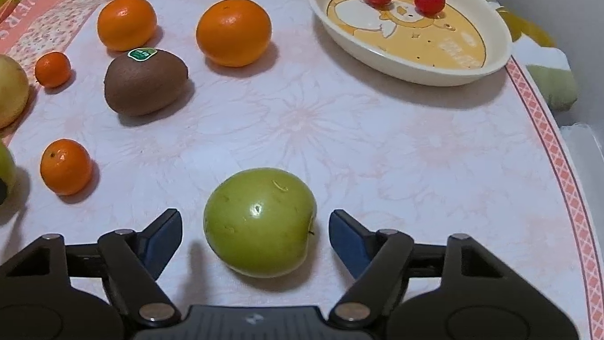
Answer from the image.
width of the green apple @ (260,215)?
Answer: 0.044 meters
Can you tell whether the small orange @ (235,27) is broader than 0.1 meters? Reply YES or NO.
Answer: NO
Checking: how far is the plate @ (458,46) from my camera right now?
Answer: 0.265 meters
Estimate the camera's range to the kiwi @ (143,80).
Answer: 0.219 meters
